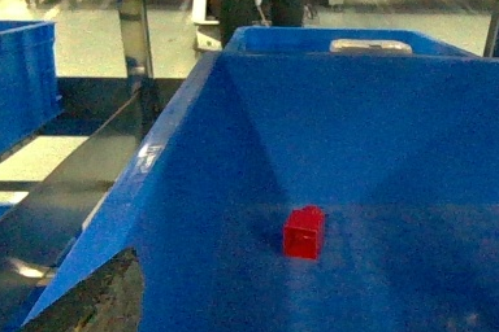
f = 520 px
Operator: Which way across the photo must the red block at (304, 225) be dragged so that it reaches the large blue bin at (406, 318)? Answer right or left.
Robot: right
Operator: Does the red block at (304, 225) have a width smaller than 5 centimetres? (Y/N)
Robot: Y
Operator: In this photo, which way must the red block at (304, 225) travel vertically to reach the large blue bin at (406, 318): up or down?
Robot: down
